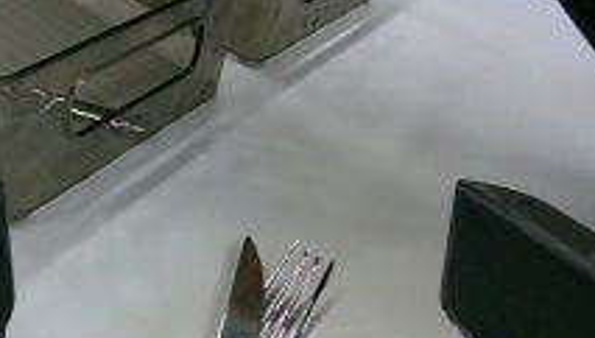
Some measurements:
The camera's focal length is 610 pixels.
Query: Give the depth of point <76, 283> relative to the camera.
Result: approximately 22.7 centimeters
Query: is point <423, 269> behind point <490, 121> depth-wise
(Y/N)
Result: N
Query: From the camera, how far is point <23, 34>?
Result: approximately 33.1 centimeters
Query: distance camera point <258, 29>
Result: approximately 35.2 centimeters
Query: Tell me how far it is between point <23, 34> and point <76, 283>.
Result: approximately 17.7 centimeters
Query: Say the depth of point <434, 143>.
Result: approximately 35.7 centimeters
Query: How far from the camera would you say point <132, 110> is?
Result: approximately 26.9 centimeters
